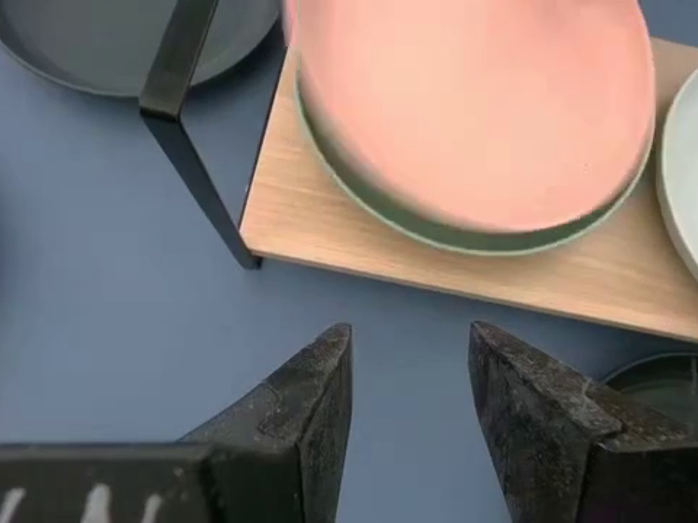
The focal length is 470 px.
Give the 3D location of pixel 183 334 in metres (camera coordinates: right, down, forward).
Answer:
(-0.097, 0.043, 0.282)

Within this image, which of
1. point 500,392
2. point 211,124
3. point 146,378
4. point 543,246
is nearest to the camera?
point 500,392

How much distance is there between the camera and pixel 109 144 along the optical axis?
307 millimetres

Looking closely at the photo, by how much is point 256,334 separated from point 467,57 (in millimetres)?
192

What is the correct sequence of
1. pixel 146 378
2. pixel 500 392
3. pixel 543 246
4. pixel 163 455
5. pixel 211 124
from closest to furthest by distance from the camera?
pixel 163 455 → pixel 500 392 → pixel 543 246 → pixel 146 378 → pixel 211 124

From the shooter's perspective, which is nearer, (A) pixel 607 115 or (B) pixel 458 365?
(A) pixel 607 115

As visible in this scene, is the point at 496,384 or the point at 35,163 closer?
the point at 496,384

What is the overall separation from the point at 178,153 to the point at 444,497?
0.774 feet

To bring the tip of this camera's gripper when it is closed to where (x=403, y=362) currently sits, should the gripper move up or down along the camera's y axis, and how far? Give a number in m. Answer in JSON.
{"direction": "down", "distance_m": 0.042}

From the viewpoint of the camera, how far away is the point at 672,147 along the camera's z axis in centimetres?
27.5

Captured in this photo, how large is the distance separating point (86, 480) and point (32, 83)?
0.358 meters

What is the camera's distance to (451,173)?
222 mm

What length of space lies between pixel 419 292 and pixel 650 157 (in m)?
0.166

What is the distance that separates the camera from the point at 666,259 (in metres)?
0.269

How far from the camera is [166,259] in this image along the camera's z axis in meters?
0.292

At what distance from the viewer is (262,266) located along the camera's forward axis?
29.5cm

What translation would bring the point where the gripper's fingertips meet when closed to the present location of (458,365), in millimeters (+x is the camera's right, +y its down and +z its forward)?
(52, 44, 179)

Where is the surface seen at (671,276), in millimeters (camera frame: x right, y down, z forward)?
(191, 9, 267)

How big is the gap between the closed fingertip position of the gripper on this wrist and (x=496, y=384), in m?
0.025

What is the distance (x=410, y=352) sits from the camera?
0.288m

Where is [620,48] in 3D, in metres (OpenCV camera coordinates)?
(0.142, -0.111, 0.237)

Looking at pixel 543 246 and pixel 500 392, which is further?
pixel 543 246

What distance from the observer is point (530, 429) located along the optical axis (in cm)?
7.3

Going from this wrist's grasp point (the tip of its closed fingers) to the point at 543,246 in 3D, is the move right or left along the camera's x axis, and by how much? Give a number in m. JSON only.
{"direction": "right", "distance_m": 0.081}

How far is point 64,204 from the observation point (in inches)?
11.64

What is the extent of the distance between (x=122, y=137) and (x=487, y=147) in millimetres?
229

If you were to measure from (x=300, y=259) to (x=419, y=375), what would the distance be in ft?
0.337
